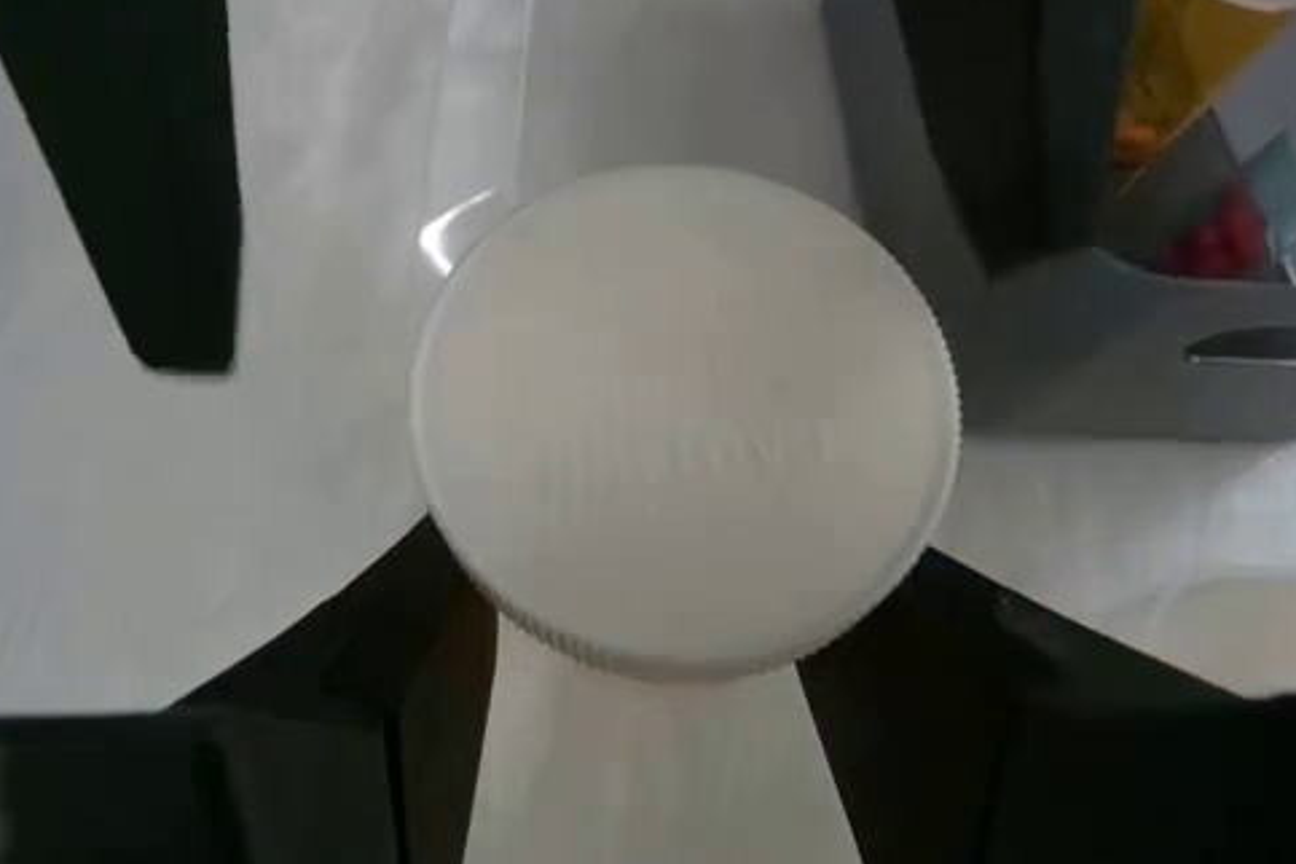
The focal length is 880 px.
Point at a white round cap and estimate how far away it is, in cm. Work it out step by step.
Location: (688, 398)
Opposite edges: (414, 441), (957, 402)
Apparent size = sqrt((957 - 414)^2 + (441 - 402)^2) = 544 px
Actual size ≈ 4.4 cm
Distance from the camera = focal length * actual size / apparent size = 880 * 4.4 / 544 = 7.1 cm
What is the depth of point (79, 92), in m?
0.066
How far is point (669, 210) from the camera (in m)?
0.077
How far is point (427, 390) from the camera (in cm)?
7.1
